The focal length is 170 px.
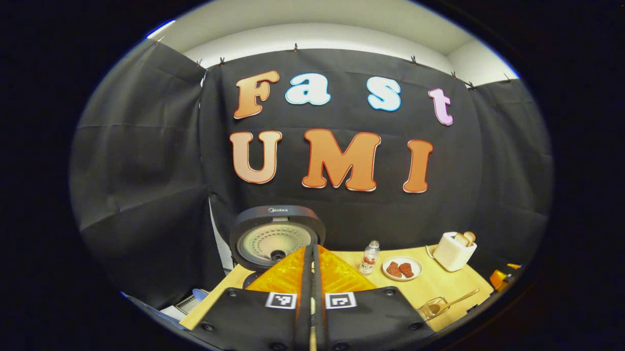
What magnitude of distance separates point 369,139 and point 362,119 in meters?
0.114

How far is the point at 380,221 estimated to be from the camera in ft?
2.560

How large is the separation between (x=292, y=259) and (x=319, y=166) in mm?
673

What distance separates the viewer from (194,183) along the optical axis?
0.769 meters

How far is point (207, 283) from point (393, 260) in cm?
117.9

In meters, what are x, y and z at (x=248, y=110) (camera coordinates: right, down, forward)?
(-0.352, -0.410, 0.782)

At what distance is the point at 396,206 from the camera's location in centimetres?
76.1

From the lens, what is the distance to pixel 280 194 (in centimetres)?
83.0

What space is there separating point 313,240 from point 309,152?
506mm

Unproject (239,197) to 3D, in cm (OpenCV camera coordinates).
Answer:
(-45.7, 15.7, 93.1)

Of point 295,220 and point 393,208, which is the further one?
point 393,208

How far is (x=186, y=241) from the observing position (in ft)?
2.075

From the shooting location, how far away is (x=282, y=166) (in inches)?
31.60

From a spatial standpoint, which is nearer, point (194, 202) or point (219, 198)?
point (194, 202)

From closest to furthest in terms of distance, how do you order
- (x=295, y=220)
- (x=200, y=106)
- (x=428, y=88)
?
1. (x=295, y=220)
2. (x=428, y=88)
3. (x=200, y=106)

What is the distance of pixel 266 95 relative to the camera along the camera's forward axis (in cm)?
76.1

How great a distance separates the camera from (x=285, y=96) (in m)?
0.755
